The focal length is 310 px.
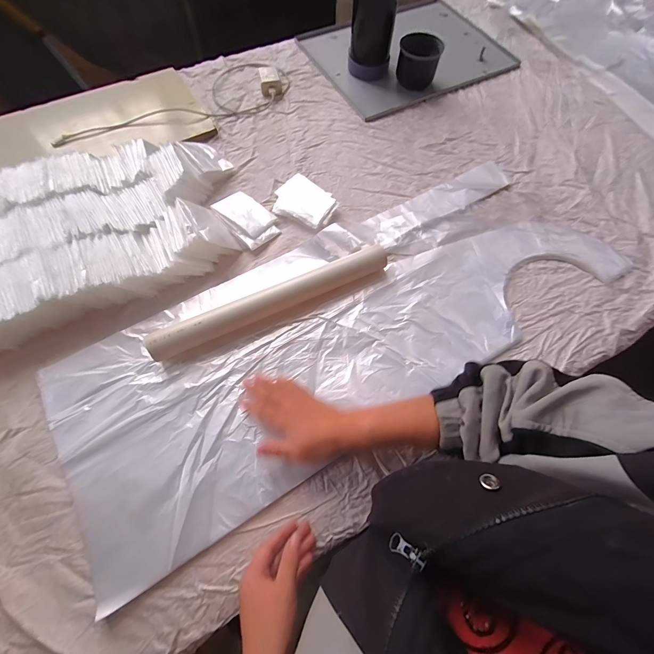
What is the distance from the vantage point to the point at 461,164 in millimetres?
605

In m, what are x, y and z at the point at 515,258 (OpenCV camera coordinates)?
(0.310, -0.112, 0.511)

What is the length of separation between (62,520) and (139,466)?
9.6cm

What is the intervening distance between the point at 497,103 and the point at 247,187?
1.869 ft

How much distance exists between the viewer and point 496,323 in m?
0.468

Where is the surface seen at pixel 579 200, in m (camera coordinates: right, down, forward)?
(0.457, -0.229, 0.563)

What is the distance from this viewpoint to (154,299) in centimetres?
47.9

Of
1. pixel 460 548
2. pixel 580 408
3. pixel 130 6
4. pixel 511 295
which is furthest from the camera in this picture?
pixel 130 6

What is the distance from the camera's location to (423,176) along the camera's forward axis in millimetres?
593

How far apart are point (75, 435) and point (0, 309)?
0.620 feet

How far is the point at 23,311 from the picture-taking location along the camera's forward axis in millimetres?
396

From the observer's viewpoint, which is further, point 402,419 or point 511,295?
point 511,295

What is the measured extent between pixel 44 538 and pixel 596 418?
56.4cm

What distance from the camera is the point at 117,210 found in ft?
1.563

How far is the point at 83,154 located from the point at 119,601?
630 millimetres

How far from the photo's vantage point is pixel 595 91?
67.7cm

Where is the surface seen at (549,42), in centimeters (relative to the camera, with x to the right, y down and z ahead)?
(52.9, -67.7, 74.1)

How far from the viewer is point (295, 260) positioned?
0.504 metres

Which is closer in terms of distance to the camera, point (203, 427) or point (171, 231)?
point (203, 427)

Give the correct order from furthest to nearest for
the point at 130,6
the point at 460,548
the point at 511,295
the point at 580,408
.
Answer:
the point at 130,6 > the point at 511,295 > the point at 580,408 > the point at 460,548

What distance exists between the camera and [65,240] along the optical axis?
1.441ft

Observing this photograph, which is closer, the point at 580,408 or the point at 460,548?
the point at 460,548

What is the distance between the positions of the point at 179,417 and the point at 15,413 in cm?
21.2
